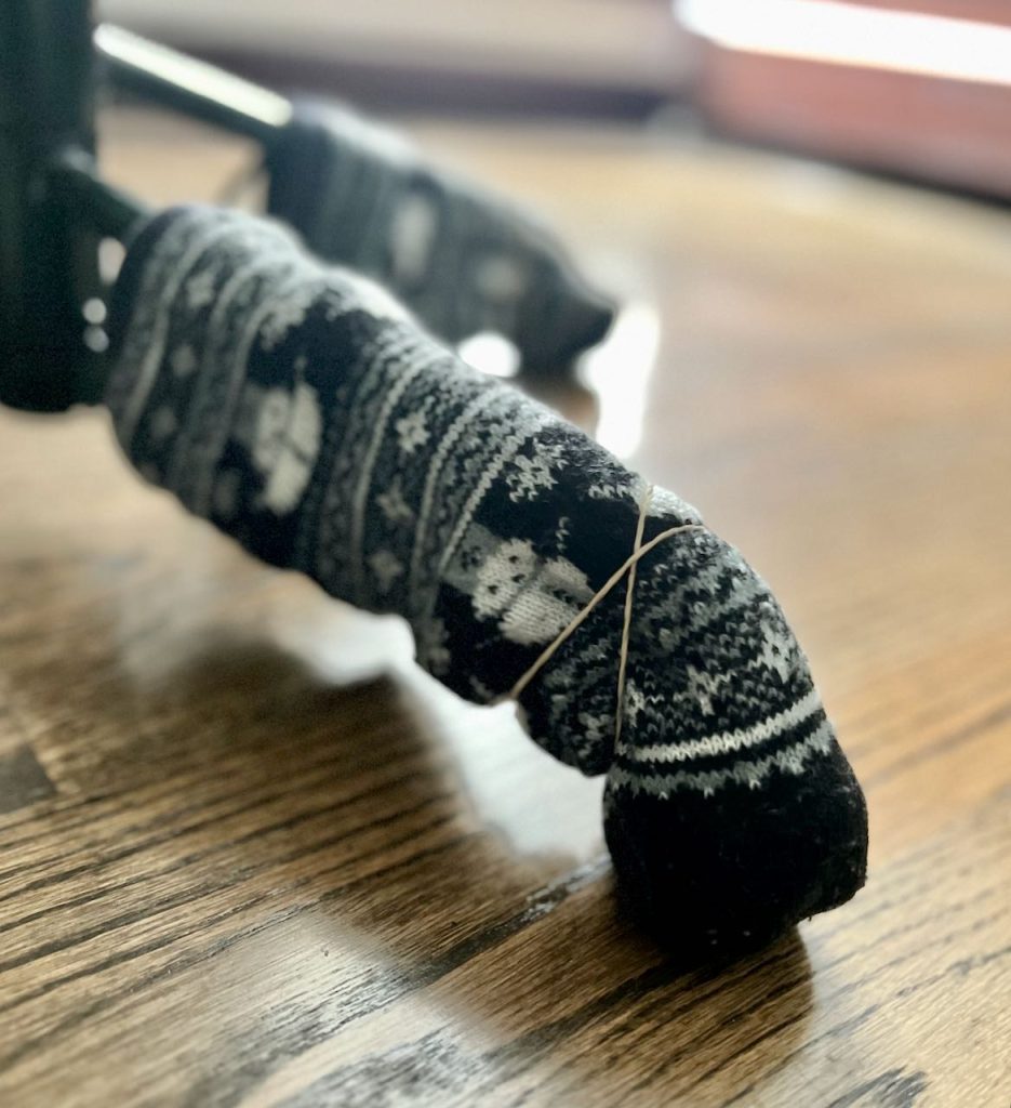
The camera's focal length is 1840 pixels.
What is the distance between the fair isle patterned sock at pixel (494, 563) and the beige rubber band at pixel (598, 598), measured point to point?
The distance is about 3.0 centimeters.

